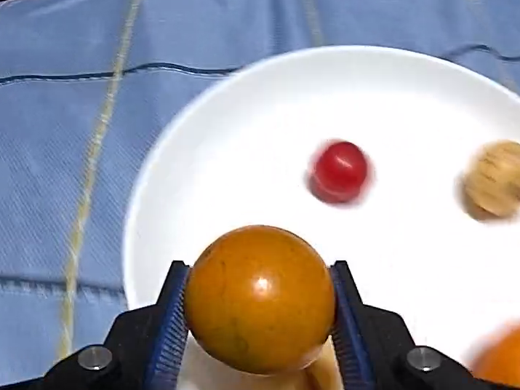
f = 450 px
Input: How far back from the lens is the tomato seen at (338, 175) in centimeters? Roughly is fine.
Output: approx. 22 centimetres
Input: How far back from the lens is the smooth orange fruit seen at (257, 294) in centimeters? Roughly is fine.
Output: approx. 9 centimetres
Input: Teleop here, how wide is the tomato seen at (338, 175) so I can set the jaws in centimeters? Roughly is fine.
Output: approx. 3 centimetres
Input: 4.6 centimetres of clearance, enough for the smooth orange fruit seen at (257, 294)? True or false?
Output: true
